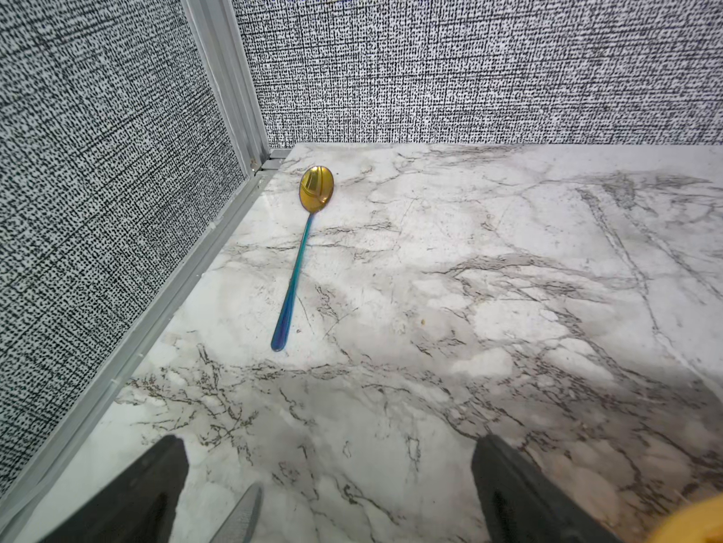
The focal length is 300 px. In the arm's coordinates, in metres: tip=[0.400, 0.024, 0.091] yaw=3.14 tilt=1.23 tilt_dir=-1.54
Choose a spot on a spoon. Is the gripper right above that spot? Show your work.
Spoon: pixel (318, 183)
Where the gripper would land: (341, 500)
Error right in the image: about -0.008 m
Error up in the image: about 0.260 m
Image right, in the arm's axes = (cos(yaw), sin(yaw)) = (cos(3.14), sin(3.14)) = (-1.000, 0.002)
Image up, in the arm's axes = (-sin(yaw), cos(yaw)) = (-0.002, -1.000)
Move = error right * image right + error up * image up = -0.008 * (-1.000, 0.002) + 0.260 * (-0.002, -1.000) = (0.007, -0.260) m
Target = tip + move = (0.400, 0.024) + (0.007, -0.260) = (0.407, -0.236) m
Distance to move = sqrt(0.007^2 + (-0.260)^2) = 0.260 m
Lined up (within 0.02 m)? 0.260 >= 0.02, so no
